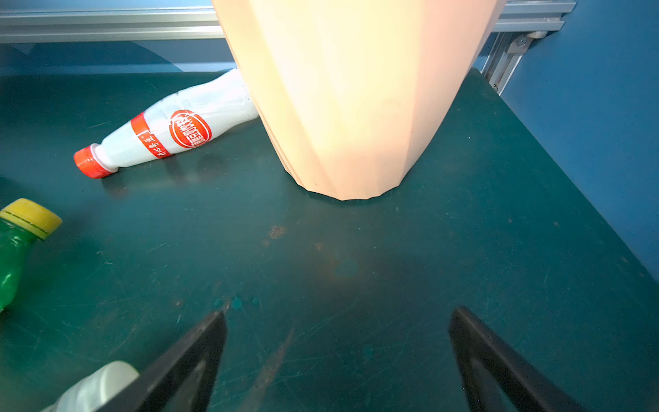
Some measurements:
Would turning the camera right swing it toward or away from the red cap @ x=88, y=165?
Away from
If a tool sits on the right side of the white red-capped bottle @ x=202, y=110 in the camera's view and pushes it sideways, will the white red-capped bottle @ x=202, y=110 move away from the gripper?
Yes
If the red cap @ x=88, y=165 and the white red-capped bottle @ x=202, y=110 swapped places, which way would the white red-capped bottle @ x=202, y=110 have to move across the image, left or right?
Left
